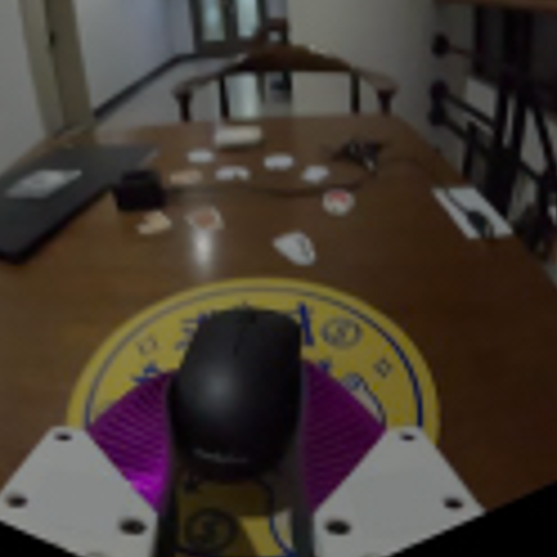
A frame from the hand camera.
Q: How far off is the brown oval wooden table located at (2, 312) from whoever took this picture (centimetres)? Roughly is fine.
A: 28 cm
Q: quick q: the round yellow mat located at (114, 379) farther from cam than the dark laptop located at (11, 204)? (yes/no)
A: No
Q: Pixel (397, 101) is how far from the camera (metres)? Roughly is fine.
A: 1.41 m
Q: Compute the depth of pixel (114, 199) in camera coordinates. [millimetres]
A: 403 mm
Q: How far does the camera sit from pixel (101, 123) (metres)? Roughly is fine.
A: 3.38 m
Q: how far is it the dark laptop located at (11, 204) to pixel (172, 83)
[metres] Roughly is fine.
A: 5.14 m
